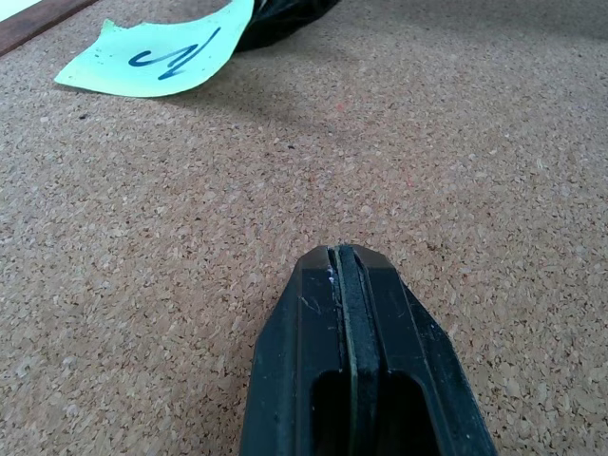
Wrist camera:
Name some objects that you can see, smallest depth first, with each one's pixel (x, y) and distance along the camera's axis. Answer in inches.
black plastic bag: [272, 21]; 6.3 in
green sticky note: [143, 60]; 6.3 in

